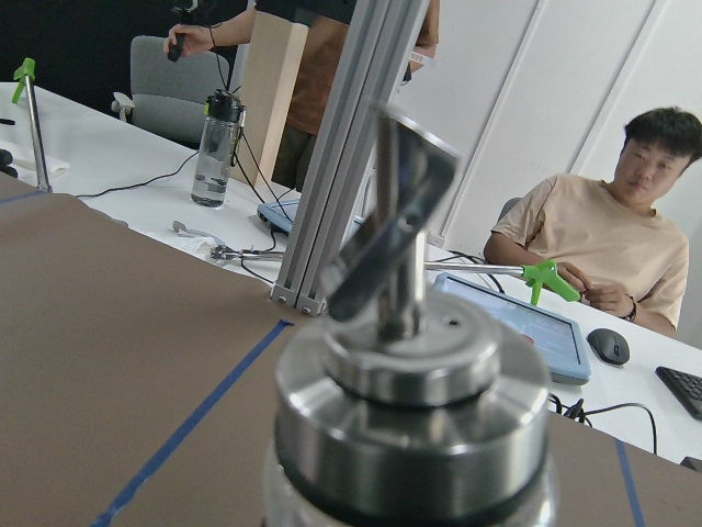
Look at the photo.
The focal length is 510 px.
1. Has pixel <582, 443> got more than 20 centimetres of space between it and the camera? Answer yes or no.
yes
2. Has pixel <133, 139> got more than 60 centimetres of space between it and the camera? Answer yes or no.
yes
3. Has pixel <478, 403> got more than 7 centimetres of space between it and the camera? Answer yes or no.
yes
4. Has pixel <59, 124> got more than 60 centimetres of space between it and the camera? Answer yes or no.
yes
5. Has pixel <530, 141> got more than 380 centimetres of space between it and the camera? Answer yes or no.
no
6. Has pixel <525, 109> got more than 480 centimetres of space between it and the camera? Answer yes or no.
no
